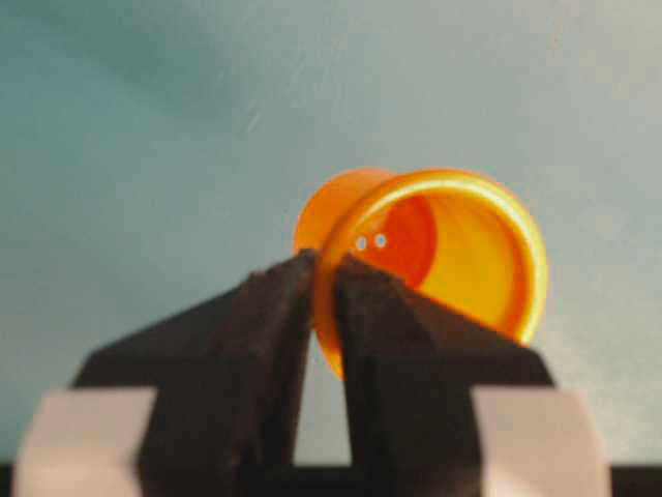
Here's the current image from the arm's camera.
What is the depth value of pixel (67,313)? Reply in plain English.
In this image, the depth of pixel (67,313) is roughly 12.9 in.
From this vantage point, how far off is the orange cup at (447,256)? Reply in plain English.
The camera sees the orange cup at (447,256) at a depth of 7.6 in.
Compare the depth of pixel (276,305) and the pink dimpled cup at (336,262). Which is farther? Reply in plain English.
I can't find the pink dimpled cup in this picture.
